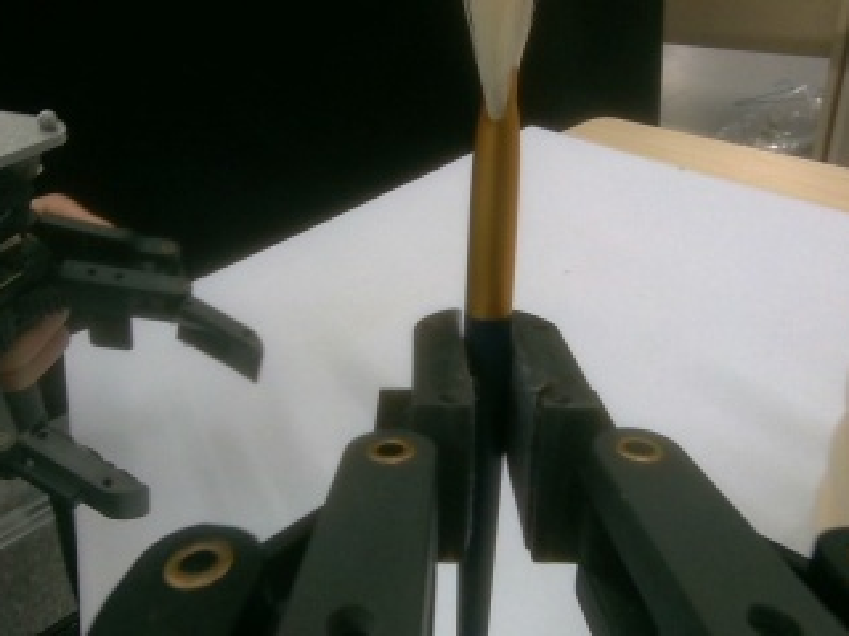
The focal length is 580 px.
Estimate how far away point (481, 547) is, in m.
0.095
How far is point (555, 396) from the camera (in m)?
0.079
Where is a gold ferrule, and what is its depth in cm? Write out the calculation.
Pixel: (492, 247)
Edge pixels: (488, 319), (498, 121)
Apparent span = sqrt((498 - 488)**2 + (319 - 121)**2) = 198 px
Actual span ~ 3.1 cm
Depth = focal length * actual span / apparent span = 580 * 3.1 / 198 = 9.1 cm
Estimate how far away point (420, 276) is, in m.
0.431
